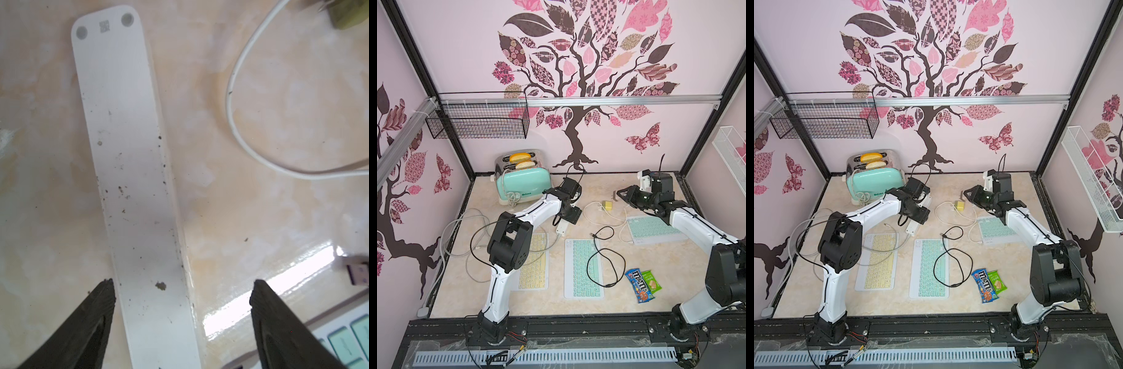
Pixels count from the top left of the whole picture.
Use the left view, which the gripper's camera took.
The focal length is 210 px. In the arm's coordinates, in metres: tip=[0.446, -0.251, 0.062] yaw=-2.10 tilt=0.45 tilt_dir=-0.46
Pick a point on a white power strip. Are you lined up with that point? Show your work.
White power strip: pixel (127, 144)
Spot straight below the gripper: (181, 266)
Error right in the image ≈ -0.031 m
Error up in the image ≈ 0.069 m
Image right, in the arm's axes = (cos(yaw), sin(yaw)) = (cos(-2.10), sin(-2.10)) = (-0.505, -0.863)
Image up, in the arm's axes = (-sin(yaw), cos(yaw)) = (0.863, -0.505)
Move = error right × image right + error up × image up = -0.031 × (-0.505, -0.863) + 0.069 × (0.863, -0.505) = (0.075, -0.008) m
Target = tip + move = (0.446, -0.251) + (0.075, -0.008) = (0.521, -0.259) m
Distance to move = √(0.075² + (-0.008)²) = 0.075 m
Lined up (within 0.02 m)? 0.075 ≥ 0.02, so no
